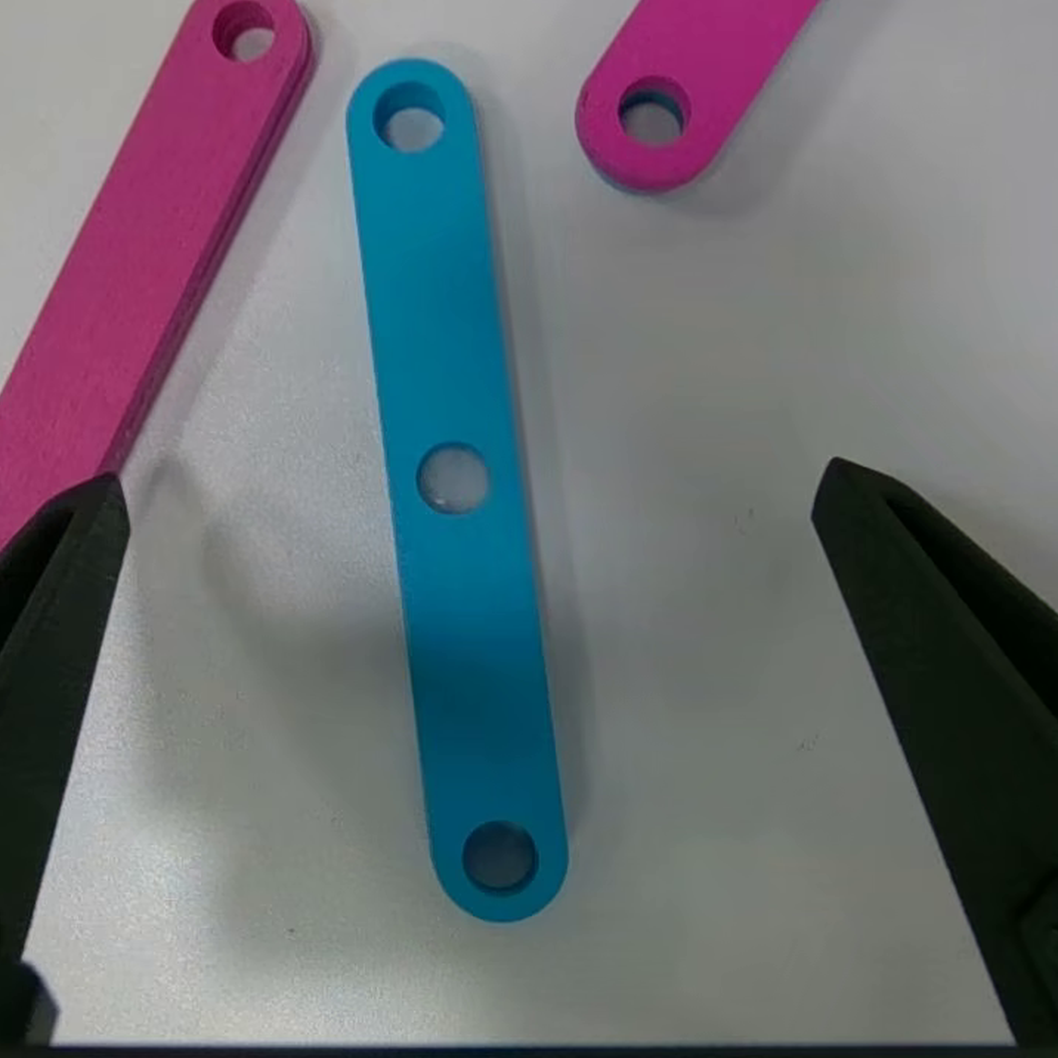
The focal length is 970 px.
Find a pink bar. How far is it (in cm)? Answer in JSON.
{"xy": [216, 110], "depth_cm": 13.4}
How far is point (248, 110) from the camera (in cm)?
13.4
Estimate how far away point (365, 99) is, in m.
0.132
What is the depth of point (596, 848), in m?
0.131
